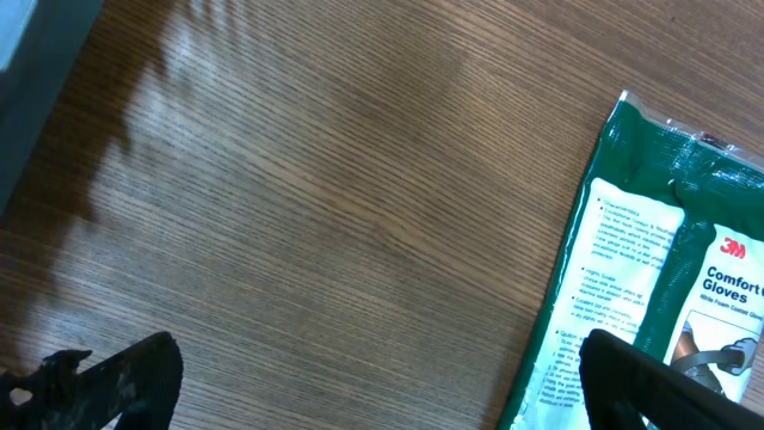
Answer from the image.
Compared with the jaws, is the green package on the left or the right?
right
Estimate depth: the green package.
~8in
